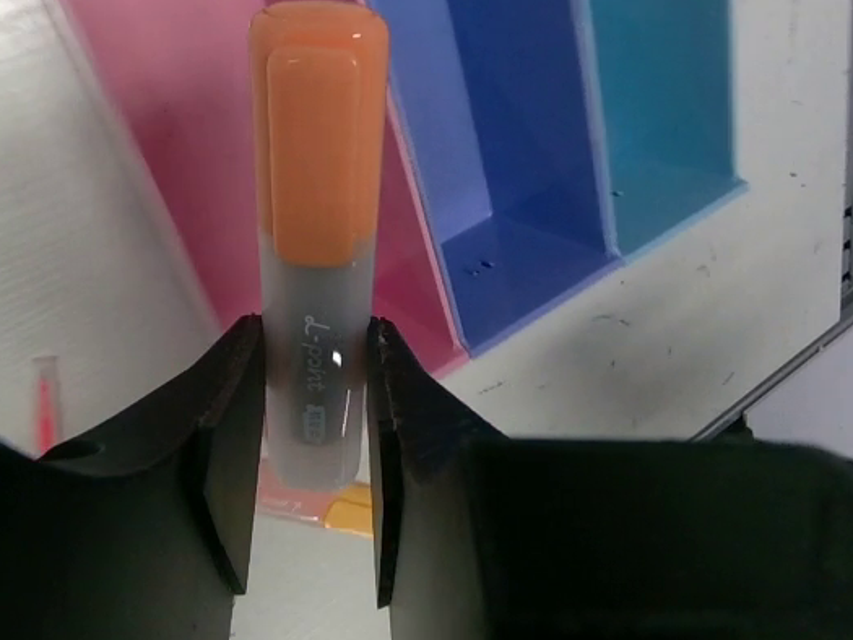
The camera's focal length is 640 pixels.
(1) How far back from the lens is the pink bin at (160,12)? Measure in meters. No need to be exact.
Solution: Depth: 0.21 meters.
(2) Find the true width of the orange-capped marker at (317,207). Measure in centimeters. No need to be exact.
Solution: My estimate is 2 centimeters.
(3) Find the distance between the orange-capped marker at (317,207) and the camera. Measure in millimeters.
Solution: 113 millimeters or so.
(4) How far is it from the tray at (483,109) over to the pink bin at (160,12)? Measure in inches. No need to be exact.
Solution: Around 5 inches.
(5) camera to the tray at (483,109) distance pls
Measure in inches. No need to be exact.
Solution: Looks like 11 inches.
